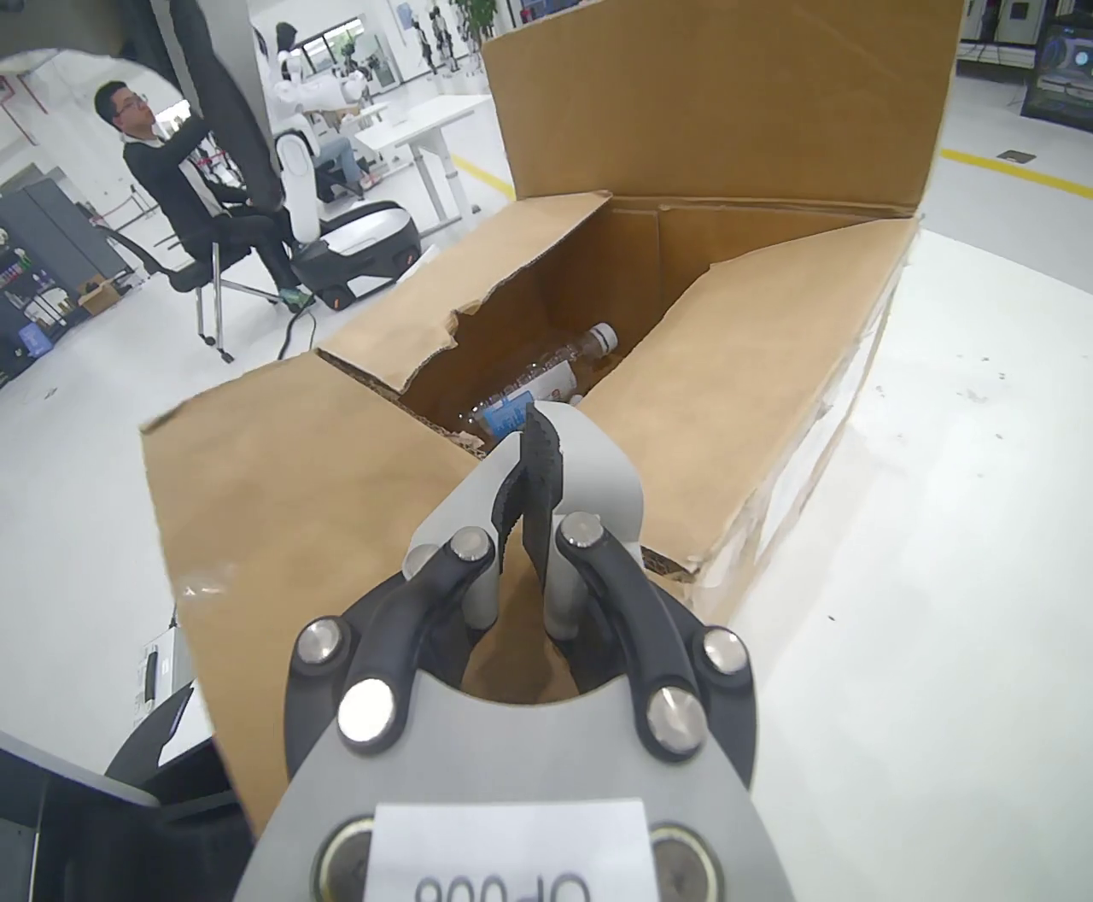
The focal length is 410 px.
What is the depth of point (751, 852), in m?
0.046
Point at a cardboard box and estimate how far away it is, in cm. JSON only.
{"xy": [730, 214], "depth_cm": 26.0}
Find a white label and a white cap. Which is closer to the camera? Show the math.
White label: pixel (578, 850), depth ≈ 4.6 cm
White cap: pixel (601, 330), depth ≈ 39.0 cm
Comparison: 4.6 < 39.0
Closer: white label
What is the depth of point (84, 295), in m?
3.954
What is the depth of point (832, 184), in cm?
21.3
